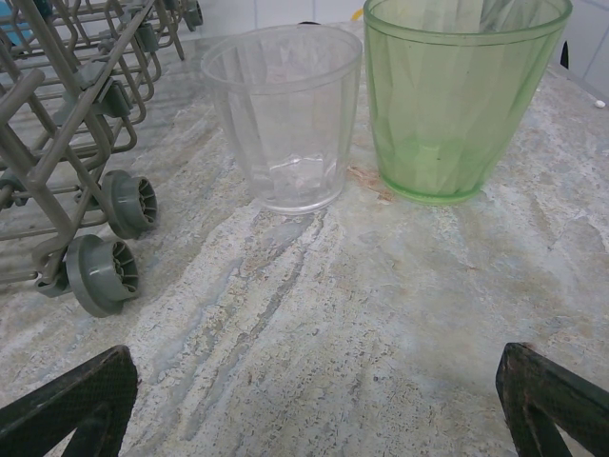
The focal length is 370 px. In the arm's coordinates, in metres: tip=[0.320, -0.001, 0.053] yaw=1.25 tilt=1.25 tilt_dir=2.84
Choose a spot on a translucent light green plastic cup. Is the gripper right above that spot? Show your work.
Translucent light green plastic cup: at (455, 67)
Where the gripper would land: (326, 427)
Error right in the image ≈ 0.057 m
Error up in the image ≈ 0.099 m
Image right, in the arm's axes = (cos(yaw), sin(yaw)) = (cos(1.25), sin(1.25)) = (0.315, 0.949)
Image up, in the arm's axes = (-sin(yaw), cos(yaw)) = (-0.949, 0.315)
Move = error right × image right + error up × image up = 0.057 × (0.315, 0.949) + 0.099 × (-0.949, 0.315) = (-0.076, 0.085) m
New position = tip + move = (0.320, -0.001) + (-0.076, 0.085) = (0.244, 0.084) m
Length of the move = √((-0.076)² + 0.085²) = 0.114 m
Lined up (within 0.02 m)? 0.114 ≥ 0.02, so no
